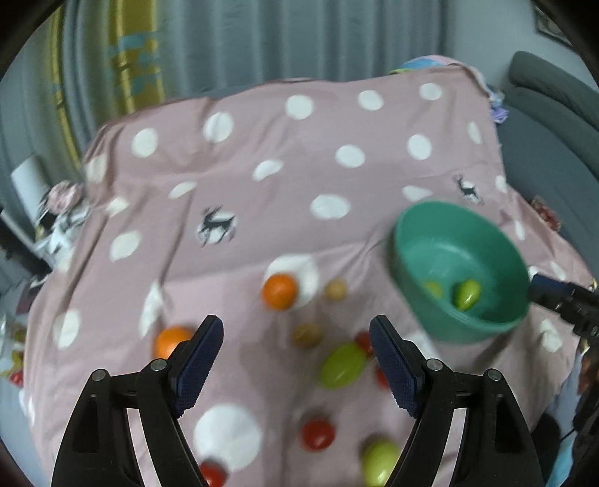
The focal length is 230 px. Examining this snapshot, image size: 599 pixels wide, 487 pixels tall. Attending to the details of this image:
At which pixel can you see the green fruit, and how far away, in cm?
[343,365], 18.8 cm

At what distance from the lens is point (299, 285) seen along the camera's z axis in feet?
0.919

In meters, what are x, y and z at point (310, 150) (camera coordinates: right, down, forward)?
(0.030, -0.248, 0.504)

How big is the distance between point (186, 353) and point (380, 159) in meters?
0.566

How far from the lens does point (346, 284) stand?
0.276 metres

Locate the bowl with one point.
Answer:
(404, 240)

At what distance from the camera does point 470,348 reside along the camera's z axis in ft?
0.674

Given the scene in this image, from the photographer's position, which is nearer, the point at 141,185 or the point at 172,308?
the point at 172,308

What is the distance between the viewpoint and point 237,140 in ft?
1.571

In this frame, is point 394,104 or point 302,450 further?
point 394,104

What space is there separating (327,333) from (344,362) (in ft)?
0.178

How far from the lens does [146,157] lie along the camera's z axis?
43.1 cm

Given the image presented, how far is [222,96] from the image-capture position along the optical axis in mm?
438

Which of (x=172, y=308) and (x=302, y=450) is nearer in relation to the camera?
(x=302, y=450)

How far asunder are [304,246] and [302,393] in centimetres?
20.1

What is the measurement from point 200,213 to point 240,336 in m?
0.255

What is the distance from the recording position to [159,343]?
0.191 metres

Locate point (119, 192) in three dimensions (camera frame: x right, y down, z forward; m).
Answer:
(-0.440, -0.156, 0.428)

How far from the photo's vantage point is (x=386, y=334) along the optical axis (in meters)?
0.090
